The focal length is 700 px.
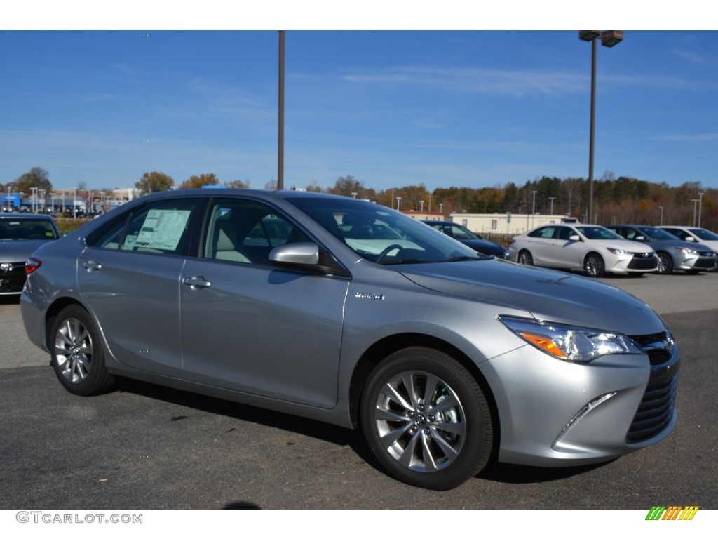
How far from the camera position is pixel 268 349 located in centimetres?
427

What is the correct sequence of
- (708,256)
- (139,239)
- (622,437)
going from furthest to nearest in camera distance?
1. (708,256)
2. (139,239)
3. (622,437)

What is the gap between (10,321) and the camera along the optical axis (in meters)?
9.36

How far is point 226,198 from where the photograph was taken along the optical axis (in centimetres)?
492

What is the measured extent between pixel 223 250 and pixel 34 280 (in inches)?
83.2

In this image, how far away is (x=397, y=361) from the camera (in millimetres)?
3764

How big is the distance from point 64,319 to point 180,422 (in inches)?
57.5

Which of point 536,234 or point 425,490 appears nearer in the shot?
point 425,490

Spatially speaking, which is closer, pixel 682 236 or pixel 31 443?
pixel 31 443

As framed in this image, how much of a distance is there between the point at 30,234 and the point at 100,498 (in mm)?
9934

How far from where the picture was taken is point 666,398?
12.5 ft

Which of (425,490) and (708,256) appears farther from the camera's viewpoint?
(708,256)

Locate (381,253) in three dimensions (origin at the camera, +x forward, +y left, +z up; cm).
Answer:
(434, -14, 10)

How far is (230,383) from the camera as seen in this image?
14.8 ft

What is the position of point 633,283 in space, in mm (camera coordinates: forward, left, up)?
(17312, -6822, -357)

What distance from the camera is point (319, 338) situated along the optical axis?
4.05 metres

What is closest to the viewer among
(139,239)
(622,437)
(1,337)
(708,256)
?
(622,437)

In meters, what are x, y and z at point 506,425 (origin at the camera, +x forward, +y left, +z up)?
(3.49, -0.74, -0.78)

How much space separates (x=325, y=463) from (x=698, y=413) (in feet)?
9.83

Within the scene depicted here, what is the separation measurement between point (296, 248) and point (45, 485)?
1.87 m

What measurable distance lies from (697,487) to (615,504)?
0.57 meters

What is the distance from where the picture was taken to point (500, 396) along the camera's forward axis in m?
3.47

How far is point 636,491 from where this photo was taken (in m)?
3.72
